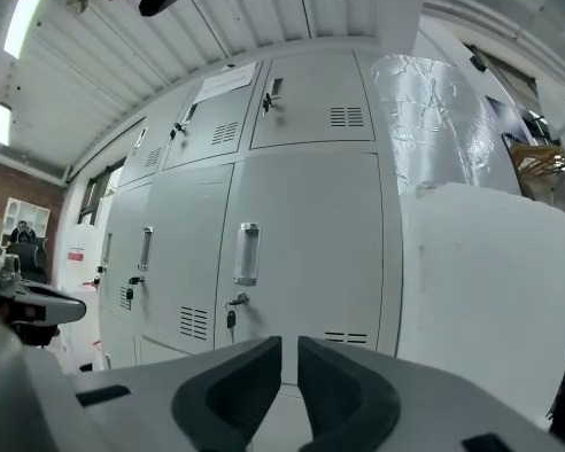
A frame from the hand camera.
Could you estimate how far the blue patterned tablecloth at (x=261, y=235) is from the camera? I don't see any blue patterned tablecloth in this image.
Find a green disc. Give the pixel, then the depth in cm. I'd need a view that shows the green disc, and this one doesn't.
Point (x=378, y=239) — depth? The camera is 25.6 cm from point (x=378, y=239).
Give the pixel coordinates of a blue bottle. I can't answer that: there isn't a blue bottle in the photo.
